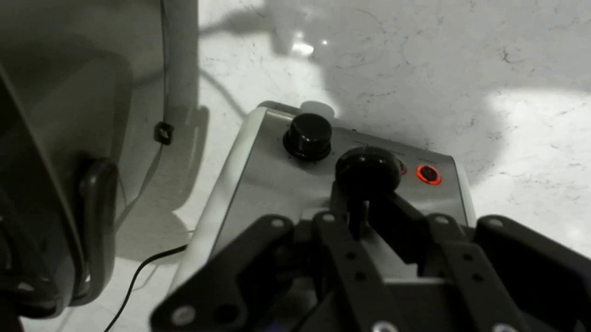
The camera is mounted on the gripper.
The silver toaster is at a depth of 7.3 inches.
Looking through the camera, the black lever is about 6.5 inches away.
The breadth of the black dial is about 1.1 inches.
